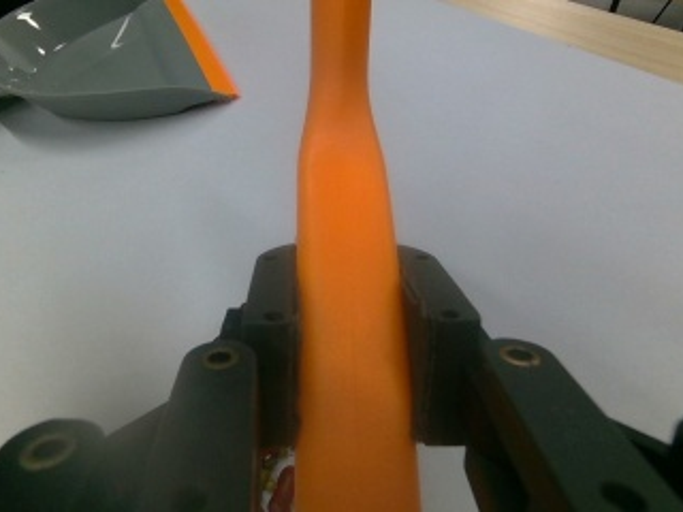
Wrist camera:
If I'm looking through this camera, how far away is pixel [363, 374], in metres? 0.082 m, roughly.
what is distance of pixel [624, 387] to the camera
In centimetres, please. It's 17.7 cm away.
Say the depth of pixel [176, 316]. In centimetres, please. 20.0 cm, roughly.
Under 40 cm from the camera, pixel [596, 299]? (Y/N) Y
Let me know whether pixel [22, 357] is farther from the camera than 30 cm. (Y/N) N
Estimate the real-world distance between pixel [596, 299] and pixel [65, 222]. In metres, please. Roughly 0.259 m.
